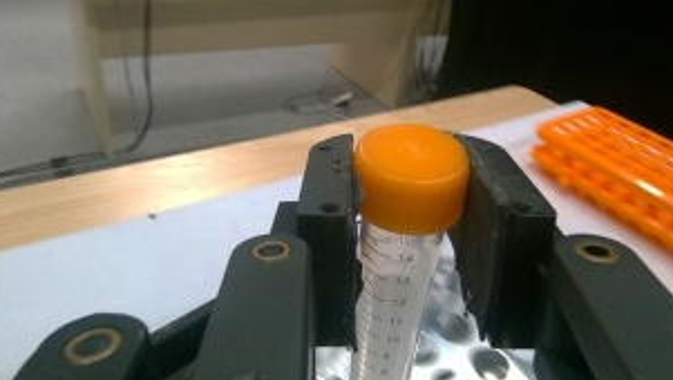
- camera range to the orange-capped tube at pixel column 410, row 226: 9.7 cm.
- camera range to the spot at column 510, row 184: 8.7 cm.
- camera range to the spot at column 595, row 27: 124.4 cm.
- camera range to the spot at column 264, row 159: 49.7 cm.
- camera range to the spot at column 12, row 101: 183.6 cm.
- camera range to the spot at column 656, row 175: 42.7 cm.
